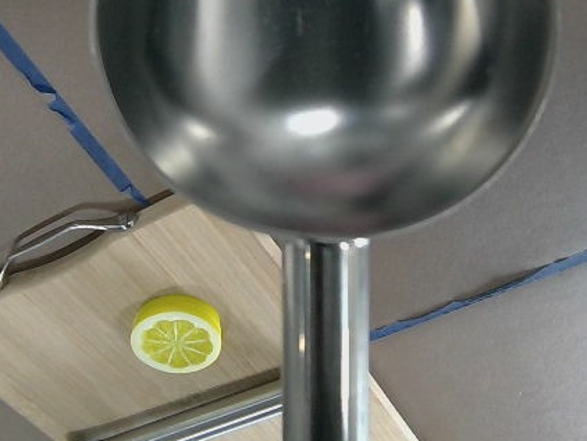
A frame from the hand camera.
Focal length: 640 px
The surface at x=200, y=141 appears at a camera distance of 12 centimeters.
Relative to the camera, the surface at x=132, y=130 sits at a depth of 13 centimeters.
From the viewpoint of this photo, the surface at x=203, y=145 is 12 centimeters away.
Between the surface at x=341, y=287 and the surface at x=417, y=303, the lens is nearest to the surface at x=341, y=287.
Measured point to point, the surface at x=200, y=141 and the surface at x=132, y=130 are 2 centimeters apart.
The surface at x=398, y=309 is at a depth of 46 centimeters.
